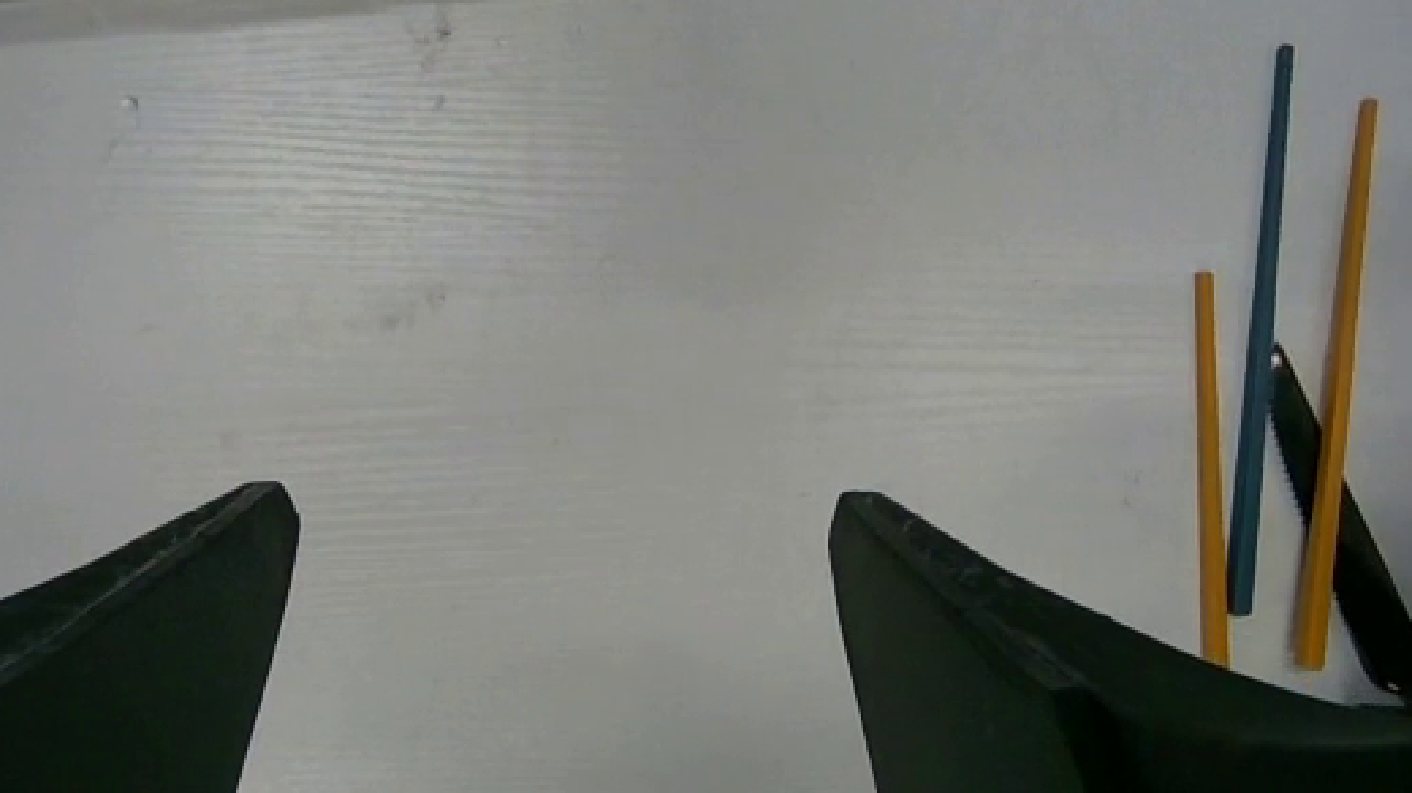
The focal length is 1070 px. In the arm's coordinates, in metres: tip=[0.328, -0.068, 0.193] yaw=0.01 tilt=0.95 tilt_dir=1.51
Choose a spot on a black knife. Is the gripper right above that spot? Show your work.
Black knife: at (1399, 664)
Spot straight below the gripper: (522, 484)
Offset right in the picture ≈ 0.284 m
Offset up in the picture ≈ -0.057 m
Picture right, in the arm's axes = (cos(yaw), sin(yaw)) = (cos(0.01), sin(0.01)) = (1.000, 0.010)
Picture up, in the arm's axes = (-sin(yaw), cos(yaw)) = (-0.010, 1.000)
Move = offset right × picture right + offset up × picture up = 0.284 × (1.000, 0.010) + (-0.057) × (-0.010, 1.000) = (0.285, -0.054) m
New position = tip + move = (0.328, -0.068) + (0.285, -0.054) = (0.613, -0.122) m
Length of the move = √(0.285² + (-0.054)²) = 0.290 m
Lined up (within 0.02 m)? 0.290 ≥ 0.02, so no
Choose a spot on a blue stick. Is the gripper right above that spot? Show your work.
Blue stick: at (1253, 411)
Spot straight below the gripper: (522, 484)
Offset right in the picture ≈ 0.235 m
Offset up in the picture ≈ 0.025 m
Picture right, in the arm's axes = (cos(yaw), sin(yaw)) = (cos(0.01), sin(0.01)) = (1.000, 0.010)
Picture up, in the arm's axes = (-sin(yaw), cos(yaw)) = (-0.010, 1.000)
Move = offset right × picture right + offset up × picture up = 0.235 × (1.000, 0.010) + 0.025 × (-0.010, 1.000) = (0.235, 0.027) m
New position = tip + move = (0.328, -0.068) + (0.235, 0.027) = (0.563, -0.041) m
Length of the move = √(0.235² + 0.027²) = 0.237 m
Lined up (within 0.02 m)? 0.237 ≥ 0.02, so no
